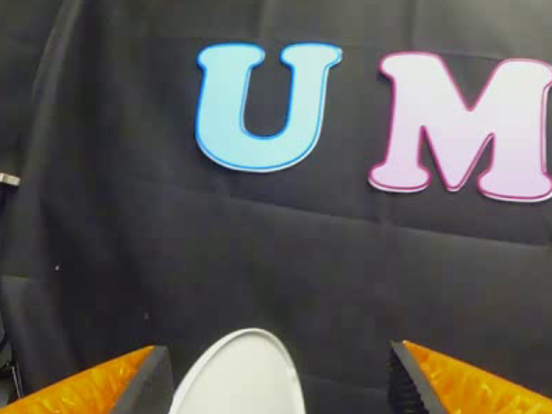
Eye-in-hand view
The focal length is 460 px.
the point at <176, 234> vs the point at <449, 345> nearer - the point at <449, 345>
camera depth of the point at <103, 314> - 1025 mm
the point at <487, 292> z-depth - 743 mm
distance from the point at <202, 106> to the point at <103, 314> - 612 mm
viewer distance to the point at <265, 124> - 923 mm
